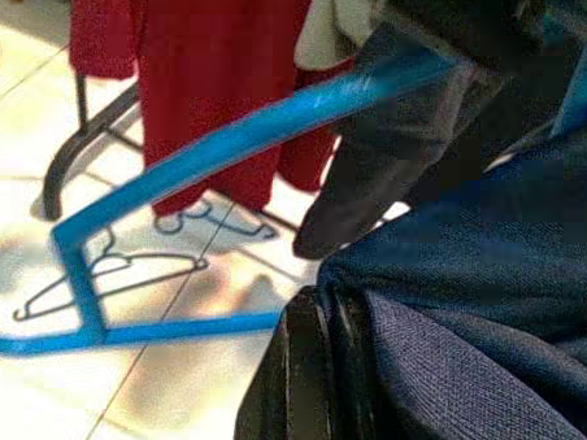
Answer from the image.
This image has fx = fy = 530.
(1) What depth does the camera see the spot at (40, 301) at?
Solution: 0.797 metres
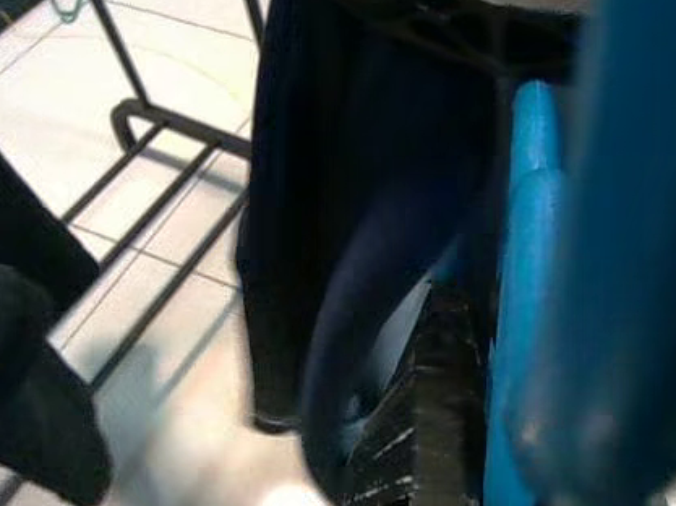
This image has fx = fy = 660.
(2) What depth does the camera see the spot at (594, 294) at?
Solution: 0.061 metres
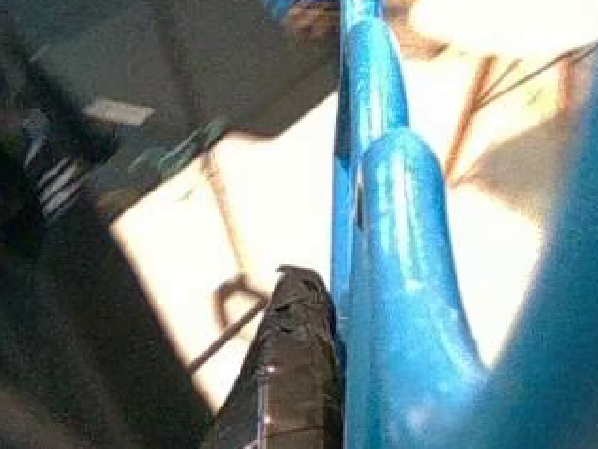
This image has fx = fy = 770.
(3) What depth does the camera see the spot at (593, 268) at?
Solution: 0.056 metres
